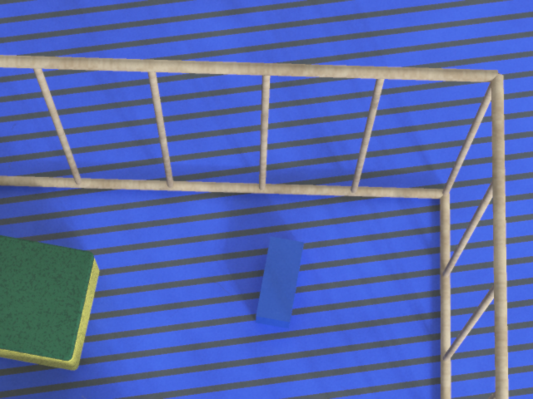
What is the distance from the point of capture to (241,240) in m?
0.838

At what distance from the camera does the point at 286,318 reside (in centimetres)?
80.9

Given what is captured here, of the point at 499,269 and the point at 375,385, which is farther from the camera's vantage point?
the point at 375,385

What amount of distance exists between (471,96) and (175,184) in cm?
17.3

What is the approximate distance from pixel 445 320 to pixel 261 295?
100mm

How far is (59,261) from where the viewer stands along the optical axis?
0.797 metres

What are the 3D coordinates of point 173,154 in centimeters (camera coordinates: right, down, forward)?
(-5.1, -2.5, 85.1)

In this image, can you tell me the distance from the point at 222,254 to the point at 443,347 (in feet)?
0.421

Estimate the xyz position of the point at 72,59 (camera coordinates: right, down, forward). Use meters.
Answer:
(-0.083, -0.060, 0.664)

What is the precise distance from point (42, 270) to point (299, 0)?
218mm

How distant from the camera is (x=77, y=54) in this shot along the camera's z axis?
0.867 m

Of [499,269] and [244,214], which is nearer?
[499,269]

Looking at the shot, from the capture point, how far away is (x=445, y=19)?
2.872 feet

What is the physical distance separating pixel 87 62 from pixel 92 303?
0.649 ft

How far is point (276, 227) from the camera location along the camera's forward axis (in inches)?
33.09

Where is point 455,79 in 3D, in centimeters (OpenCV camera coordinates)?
(8.2, -5.2, 66.6)

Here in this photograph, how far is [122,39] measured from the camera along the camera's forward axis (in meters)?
0.870

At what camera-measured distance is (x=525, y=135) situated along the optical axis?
0.857 meters

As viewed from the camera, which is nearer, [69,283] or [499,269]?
[499,269]

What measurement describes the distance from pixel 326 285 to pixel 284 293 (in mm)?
30

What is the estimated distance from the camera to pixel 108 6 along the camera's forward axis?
34.45 inches
